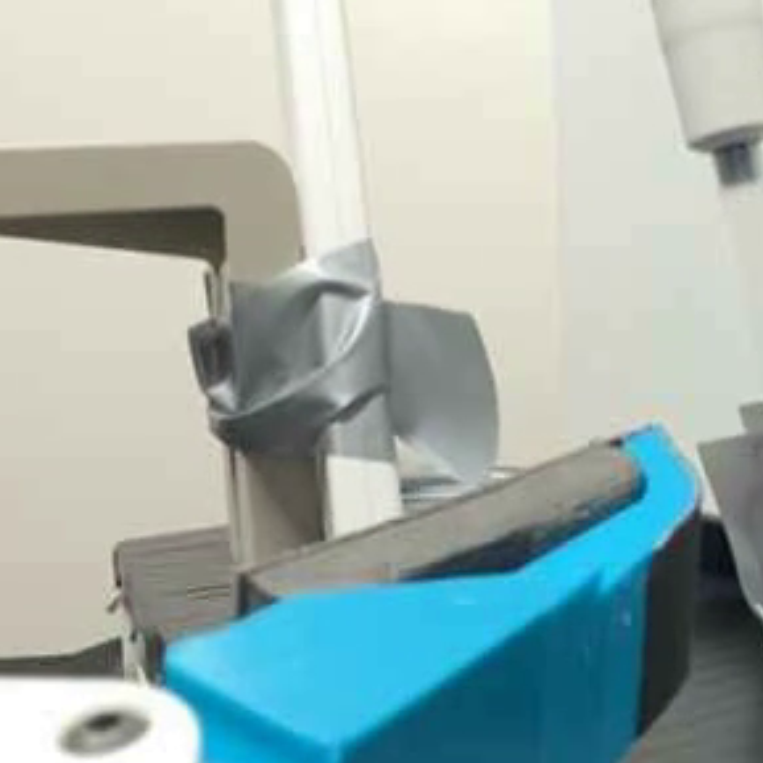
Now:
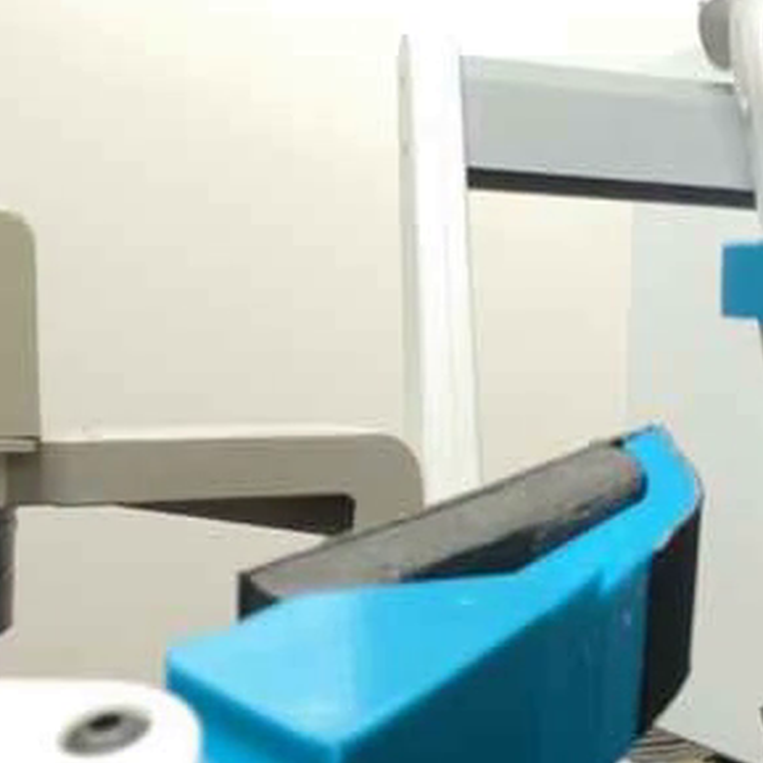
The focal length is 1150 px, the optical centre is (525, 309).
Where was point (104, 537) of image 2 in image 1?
[45, 363]
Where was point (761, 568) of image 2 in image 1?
[698, 318]
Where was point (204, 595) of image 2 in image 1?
[156, 415]
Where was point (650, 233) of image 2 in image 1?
out of view
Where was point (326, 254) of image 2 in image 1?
[244, 58]
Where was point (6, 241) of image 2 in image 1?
out of view
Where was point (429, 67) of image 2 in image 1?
out of view
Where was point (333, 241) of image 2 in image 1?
[251, 43]
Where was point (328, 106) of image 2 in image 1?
out of view
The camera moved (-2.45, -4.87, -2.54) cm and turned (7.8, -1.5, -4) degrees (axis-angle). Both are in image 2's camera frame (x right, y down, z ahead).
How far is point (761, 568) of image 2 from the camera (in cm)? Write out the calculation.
Same point in image 1: (698, 318)
Lens distortion: small
With the camera's turn undone = (698, 318) rotated by (-7.8, 1.5, 4) degrees = (724, 489)
Disparity in y = 489 - 568 = -79 px
Pixels from centre = 489 - 309 = 180 px
Depth = (focal length * move down - pixels from centre * move ahead) / disparity = (1150 * (-4.87) - 180 * (-2.54)) / (-79) = (-5600.5 - (-457.2)) / (-79) = -5143.3 / (-79) = 65.1 cm
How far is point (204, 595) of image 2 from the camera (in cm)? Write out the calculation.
Same point in image 1: (156, 415)
Lens distortion: small
With the camera's turn undone = (156, 415) rotated by (-7.8, 1.5, 4) degrees = (170, 549)
Disparity in y = 549 - 595 = -46 px
Pixels from centre = 549 - 309 = 240 px
Depth = (focal length * move down - pixels from centre * move ahead) / disparity = (1150 * (-4.87) - 240 * (-2.54)) / (-46) = (-5600.5 - (-609.6)) / (-46) = -4990.9 / (-46) = 108.5 cm
